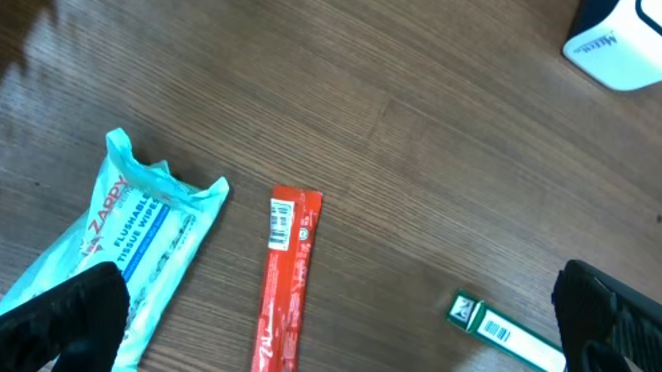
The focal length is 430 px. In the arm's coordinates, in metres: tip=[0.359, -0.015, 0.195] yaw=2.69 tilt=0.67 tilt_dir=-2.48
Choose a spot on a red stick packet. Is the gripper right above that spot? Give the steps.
Red stick packet: pixel (296, 204)
Spot straight below the gripper: (238, 221)
Error right in the picture: about 0.037 m
Error up in the picture: about 0.011 m
Picture right, in the arm's axes = (cos(yaw), sin(yaw)) = (cos(2.69), sin(2.69)) = (-0.900, 0.436)
Picture up, in the arm's axes = (-sin(yaw), cos(yaw)) = (-0.436, -0.900)
Move = error right * picture right + error up * picture up = 0.037 * (-0.900, 0.436) + 0.011 * (-0.436, -0.900) = (-0.038, 0.006) m
Goal = tip + move = (0.359, -0.015) + (-0.038, 0.006) = (0.321, -0.009) m
Distance to move = sqrt((-0.038)^2 + 0.006^2) = 0.038 m
Lined up (within 0.02 m)? 0.038 >= 0.02, so no
